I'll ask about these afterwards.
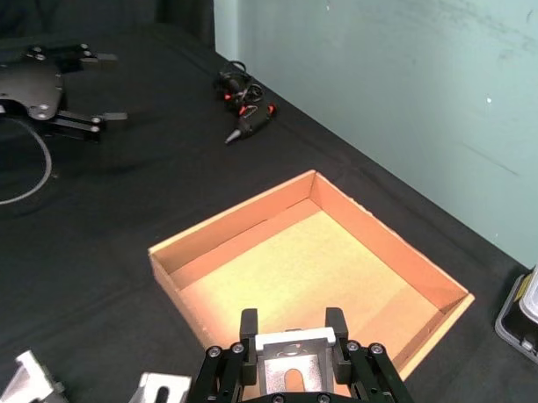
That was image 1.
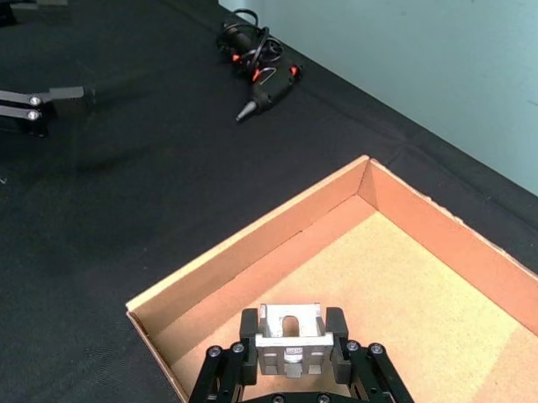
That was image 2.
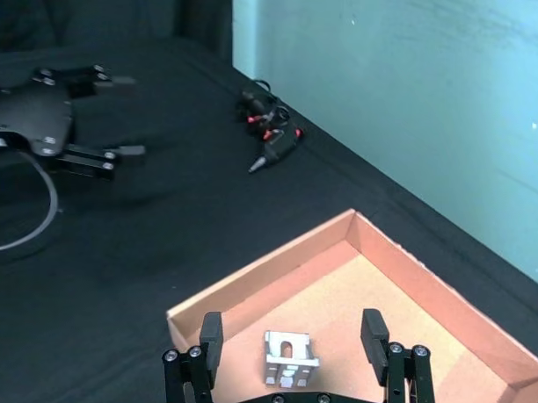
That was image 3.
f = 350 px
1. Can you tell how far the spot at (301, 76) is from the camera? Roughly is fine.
91 centimeters.
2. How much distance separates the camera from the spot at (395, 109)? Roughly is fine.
72 centimeters.
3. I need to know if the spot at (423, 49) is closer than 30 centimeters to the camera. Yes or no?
No.
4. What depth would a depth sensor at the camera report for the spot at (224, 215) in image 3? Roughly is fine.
37 centimeters.
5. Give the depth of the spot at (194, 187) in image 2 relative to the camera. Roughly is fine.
29 centimeters.
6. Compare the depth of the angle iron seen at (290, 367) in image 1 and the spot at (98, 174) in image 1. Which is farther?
The spot at (98, 174) in image 1.
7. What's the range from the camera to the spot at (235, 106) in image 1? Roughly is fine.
52 centimeters.
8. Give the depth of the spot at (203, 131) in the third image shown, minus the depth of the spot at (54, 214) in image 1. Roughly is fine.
13 centimeters.
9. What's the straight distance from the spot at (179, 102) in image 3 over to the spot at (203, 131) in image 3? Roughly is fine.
9 centimeters.
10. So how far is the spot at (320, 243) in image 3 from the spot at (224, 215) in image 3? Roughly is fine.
11 centimeters.
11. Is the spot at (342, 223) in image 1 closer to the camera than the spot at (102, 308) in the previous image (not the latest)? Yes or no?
No.
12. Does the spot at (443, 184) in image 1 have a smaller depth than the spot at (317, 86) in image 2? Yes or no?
No.
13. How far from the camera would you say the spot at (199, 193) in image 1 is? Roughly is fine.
40 centimeters.
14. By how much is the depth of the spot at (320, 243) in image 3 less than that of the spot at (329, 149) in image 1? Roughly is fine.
16 centimeters.
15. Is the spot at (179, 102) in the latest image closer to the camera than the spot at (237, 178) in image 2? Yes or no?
No.
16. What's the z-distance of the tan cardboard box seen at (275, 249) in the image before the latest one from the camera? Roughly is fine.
25 centimeters.
